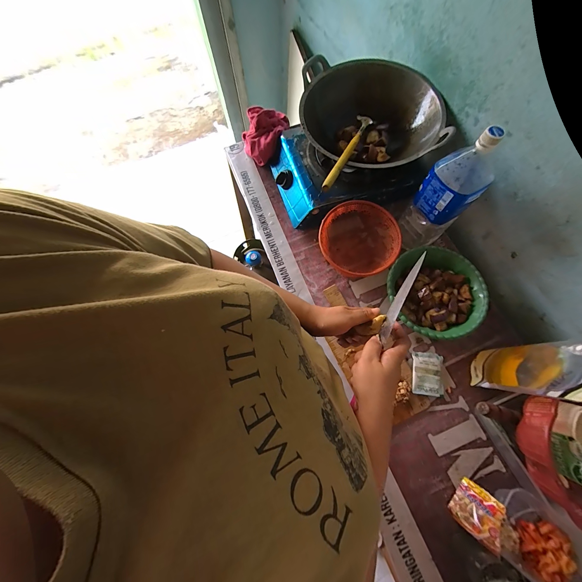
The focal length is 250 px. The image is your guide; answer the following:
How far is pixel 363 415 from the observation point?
28.8 centimetres

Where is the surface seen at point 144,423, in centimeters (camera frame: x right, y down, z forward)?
(-7.9, 7.2, 13.5)

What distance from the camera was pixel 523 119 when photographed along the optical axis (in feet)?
1.517

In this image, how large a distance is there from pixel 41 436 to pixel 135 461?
0.137 ft

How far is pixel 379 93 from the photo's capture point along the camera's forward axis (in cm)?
61.5

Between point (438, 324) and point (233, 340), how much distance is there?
1.769ft

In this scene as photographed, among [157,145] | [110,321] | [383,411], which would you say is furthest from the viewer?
[157,145]

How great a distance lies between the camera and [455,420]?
54.9 cm

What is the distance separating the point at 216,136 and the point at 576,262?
6.458ft

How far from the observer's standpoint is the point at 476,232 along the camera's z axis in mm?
646

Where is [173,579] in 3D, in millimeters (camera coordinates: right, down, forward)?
(-52, 128, 111)

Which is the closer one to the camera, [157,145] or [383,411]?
[383,411]

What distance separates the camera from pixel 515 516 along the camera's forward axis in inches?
19.30

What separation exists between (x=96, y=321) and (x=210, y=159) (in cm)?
207.6

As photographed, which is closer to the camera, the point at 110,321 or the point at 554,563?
the point at 110,321

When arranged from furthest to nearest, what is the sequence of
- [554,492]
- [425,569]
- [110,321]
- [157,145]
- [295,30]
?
[157,145]
[295,30]
[425,569]
[554,492]
[110,321]

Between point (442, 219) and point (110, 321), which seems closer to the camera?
point (110, 321)

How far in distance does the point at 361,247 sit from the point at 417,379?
35.6 cm

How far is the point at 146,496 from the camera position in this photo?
0.123 metres

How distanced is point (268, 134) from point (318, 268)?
41.1cm

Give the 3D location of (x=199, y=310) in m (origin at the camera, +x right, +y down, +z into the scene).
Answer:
(-0.062, 0.013, 0.167)

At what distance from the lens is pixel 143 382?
141 mm

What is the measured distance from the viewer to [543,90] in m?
0.429
